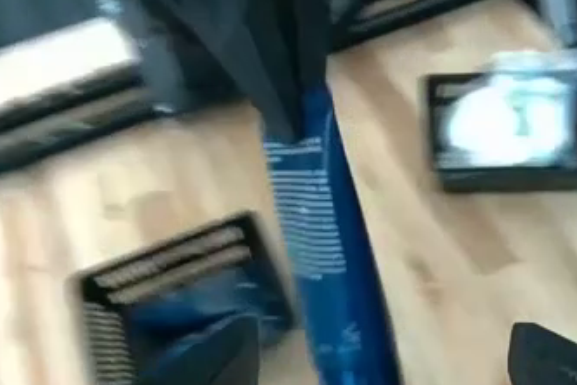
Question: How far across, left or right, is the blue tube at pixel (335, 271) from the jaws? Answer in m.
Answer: 0.011 m to the left.

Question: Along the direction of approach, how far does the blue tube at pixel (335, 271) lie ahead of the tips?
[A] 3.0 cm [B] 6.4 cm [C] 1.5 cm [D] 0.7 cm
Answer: B

